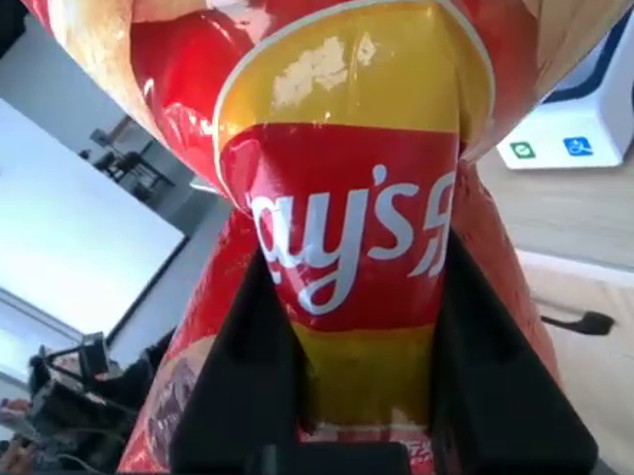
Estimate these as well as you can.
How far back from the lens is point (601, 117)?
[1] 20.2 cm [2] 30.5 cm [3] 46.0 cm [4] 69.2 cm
[2]
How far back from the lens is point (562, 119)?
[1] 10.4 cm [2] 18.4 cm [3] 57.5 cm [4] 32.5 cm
[4]
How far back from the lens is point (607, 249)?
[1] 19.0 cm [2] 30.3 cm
[2]
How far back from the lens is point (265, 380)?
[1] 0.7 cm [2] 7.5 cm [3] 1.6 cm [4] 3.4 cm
[2]
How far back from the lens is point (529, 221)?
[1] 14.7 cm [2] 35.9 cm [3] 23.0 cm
[2]
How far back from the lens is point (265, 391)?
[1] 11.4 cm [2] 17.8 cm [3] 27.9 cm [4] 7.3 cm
[4]
